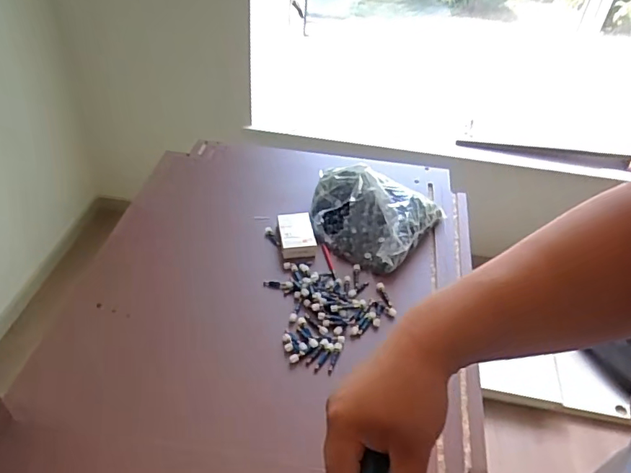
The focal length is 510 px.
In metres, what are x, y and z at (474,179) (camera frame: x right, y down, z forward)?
(0.473, -0.170, 1.537)

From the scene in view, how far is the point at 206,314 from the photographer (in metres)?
0.916

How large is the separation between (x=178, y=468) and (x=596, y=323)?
1.830 feet

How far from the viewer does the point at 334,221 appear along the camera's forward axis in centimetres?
89.5

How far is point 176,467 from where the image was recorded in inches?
27.06

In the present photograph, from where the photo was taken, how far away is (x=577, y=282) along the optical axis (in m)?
0.376

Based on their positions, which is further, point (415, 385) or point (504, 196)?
point (504, 196)

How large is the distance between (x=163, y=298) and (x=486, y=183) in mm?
1040

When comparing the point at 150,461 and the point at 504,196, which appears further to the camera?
the point at 504,196

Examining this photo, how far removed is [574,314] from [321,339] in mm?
395

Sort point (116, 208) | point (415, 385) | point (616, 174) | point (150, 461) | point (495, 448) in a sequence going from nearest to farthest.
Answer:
point (415, 385) < point (150, 461) < point (495, 448) < point (616, 174) < point (116, 208)

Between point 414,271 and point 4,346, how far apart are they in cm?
152.5

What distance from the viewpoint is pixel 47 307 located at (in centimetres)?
181.1

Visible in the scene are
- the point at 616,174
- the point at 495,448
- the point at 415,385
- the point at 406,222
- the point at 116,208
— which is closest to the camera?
the point at 415,385

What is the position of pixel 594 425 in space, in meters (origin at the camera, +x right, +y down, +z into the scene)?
(0.729, 0.495, 1.362)

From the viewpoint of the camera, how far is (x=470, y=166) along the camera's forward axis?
1.529 meters

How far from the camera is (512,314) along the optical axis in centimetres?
37.4

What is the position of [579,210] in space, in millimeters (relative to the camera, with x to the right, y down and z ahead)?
(207, -20, 408)

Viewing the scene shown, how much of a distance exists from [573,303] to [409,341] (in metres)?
0.121

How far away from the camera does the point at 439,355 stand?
0.365 metres

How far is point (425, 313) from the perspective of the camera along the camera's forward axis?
379 millimetres

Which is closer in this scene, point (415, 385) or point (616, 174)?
point (415, 385)

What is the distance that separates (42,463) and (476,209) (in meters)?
1.293
